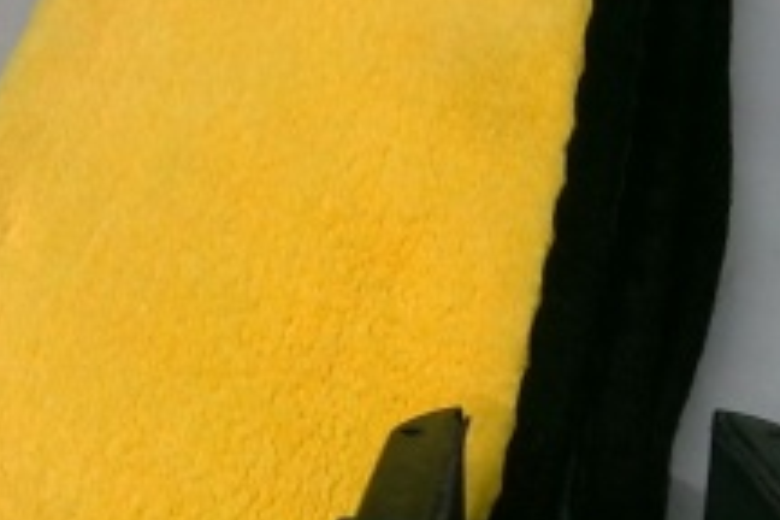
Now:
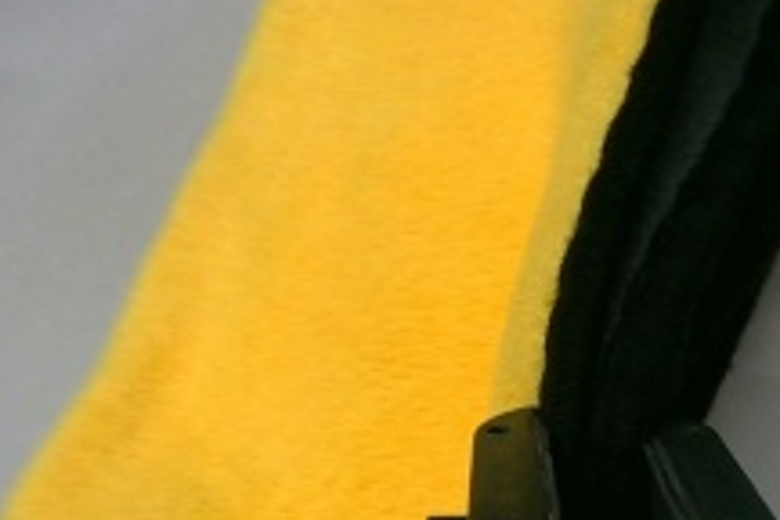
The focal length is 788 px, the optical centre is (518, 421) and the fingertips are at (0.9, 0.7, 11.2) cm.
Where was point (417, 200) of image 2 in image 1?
[235, 198]
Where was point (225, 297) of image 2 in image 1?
[4, 296]
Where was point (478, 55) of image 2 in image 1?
[305, 52]
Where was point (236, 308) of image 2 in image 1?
[17, 309]
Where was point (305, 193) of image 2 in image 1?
[105, 184]
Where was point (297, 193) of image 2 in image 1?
[97, 184]
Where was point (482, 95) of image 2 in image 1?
[307, 91]
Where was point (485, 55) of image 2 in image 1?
[313, 52]
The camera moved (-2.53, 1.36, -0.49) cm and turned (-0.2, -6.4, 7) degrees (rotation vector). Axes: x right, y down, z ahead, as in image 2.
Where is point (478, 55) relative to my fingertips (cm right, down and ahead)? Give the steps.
In image 1: (305, 52)
Lens distortion: small
With the camera's turn undone = (305, 52) rotated by (0.2, 6.4, -7) degrees = (355, 81)
Parallax in x = 355 − 478 = -123 px
Pixels from centre = 355 − 518 = -163 px
Depth = (focal length × move right − pixels from centre × move ahead) / parallax = (788 × (-2.53) − (-163) × (-0.49)) / (-123) = (-1993.64 − 79.87) / (-123) = -2073.51 / (-123) = 16.9 cm
Right of the camera = (x − centre x) × depth / focal length = (478 − 518) × 16.9 / 788 = -0.9 cm
Down from the camera = (y − centre y) × depth / focal length = (55 − 421) × 16.9 / 788 = -7.8 cm
Offset = (right, down, depth) − fingertips = (-0.9, -7.8, 16.9) − (0.9, 0.7, 11.2) = (-1.8, -8.5, 5.7) cm
Between the fingers? no
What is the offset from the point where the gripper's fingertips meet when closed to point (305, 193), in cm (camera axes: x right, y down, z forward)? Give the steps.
In image 1: (105, 184)
Lens distortion: small
With the camera's turn undone = (105, 184) rotated by (0.2, 6.4, -7) degrees = (187, 238)
Parallax in x = 187 − 305 = -118 px
Pixels from centre = 187 − 518 = -331 px
Depth = (focal length × move right − pixels from centre × move ahead) / parallax = (788 × (-2.53) − (-331) × (-0.49)) / (-118) = (-1993.64 − 162.19) / (-118) = -2155.83 / (-118) = 18.3 cm
Right of the camera = (x − centre x) × depth / focal length = (305 − 518) × 18.3 / 788 = -4.9 cm
Down from the camera = (y − centre y) × depth / focal length = (193 − 421) × 18.3 / 788 = -5.3 cm
Offset = (right, down, depth) − fingertips = (-4.9, -5.3, 18.3) − (0.9, 0.7, 11.2) = (-5.8, -6.0, 7.1) cm
Between the fingers? no
